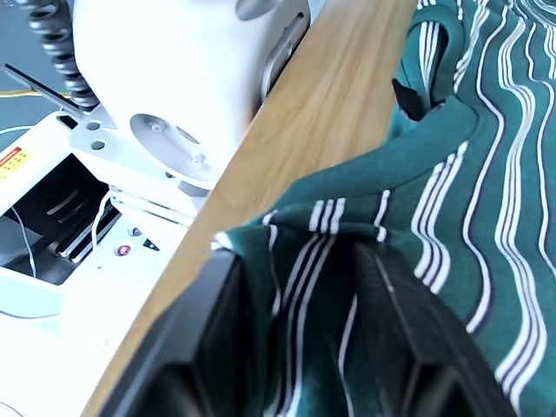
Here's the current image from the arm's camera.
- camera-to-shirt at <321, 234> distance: 8.8 centimeters
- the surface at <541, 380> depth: 8.8 centimeters
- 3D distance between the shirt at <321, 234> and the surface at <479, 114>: 12.9 centimeters
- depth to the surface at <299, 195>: 10.4 centimeters
